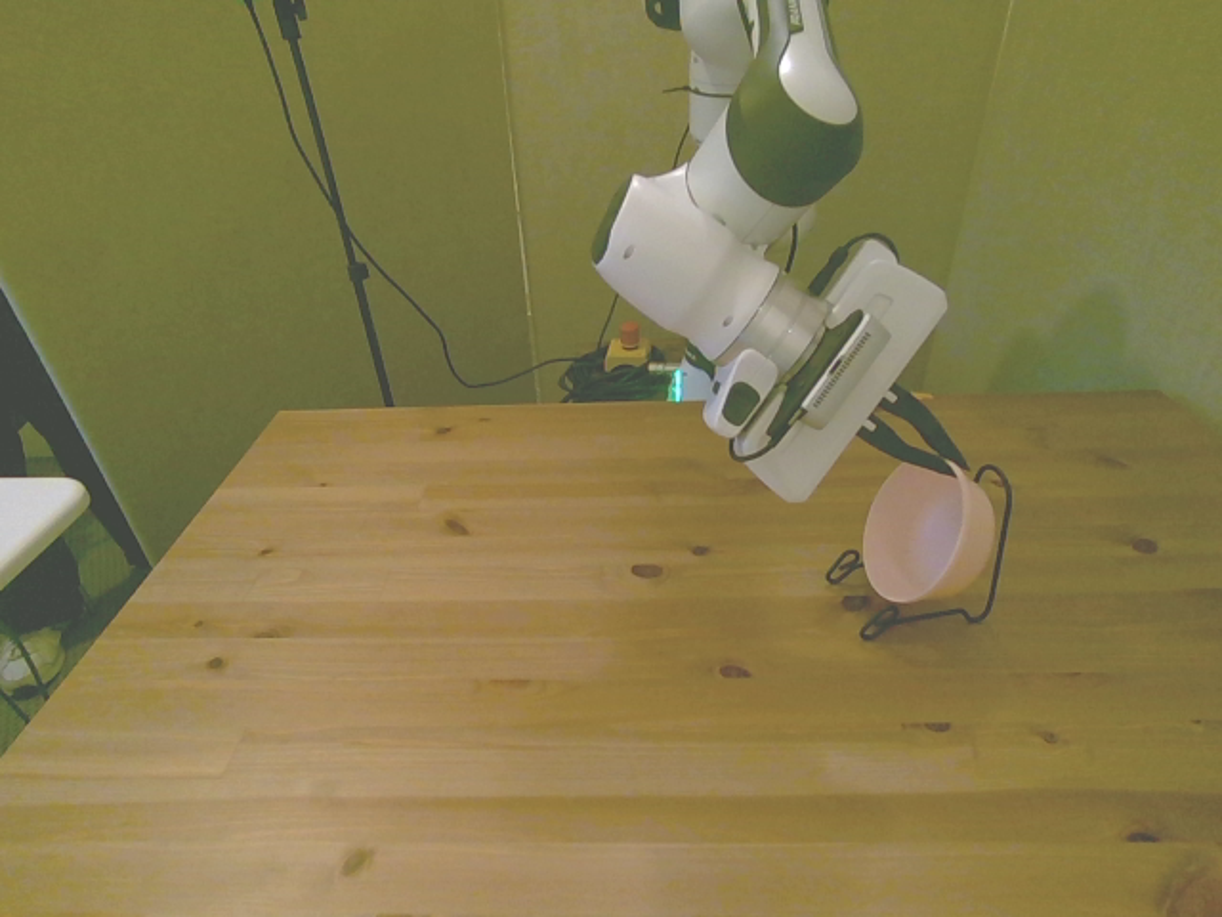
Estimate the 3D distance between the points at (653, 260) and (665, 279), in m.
0.02
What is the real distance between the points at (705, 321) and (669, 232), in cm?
6.9
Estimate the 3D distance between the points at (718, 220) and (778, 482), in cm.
20.5
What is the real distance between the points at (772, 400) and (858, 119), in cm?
20.0
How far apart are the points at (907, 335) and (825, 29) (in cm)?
23.3
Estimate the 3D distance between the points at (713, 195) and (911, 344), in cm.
18.7
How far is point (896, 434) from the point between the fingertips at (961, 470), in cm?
6.7
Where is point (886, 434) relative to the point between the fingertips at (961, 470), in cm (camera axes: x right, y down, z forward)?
-6.6, -2.9, -1.7
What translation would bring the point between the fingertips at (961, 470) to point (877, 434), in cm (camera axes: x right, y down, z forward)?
-7.4, -2.9, -1.7
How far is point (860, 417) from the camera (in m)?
0.58
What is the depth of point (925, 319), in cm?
56.9
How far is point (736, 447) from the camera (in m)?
0.59
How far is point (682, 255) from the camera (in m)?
0.53
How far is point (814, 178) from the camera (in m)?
0.51
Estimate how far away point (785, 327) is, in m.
0.54
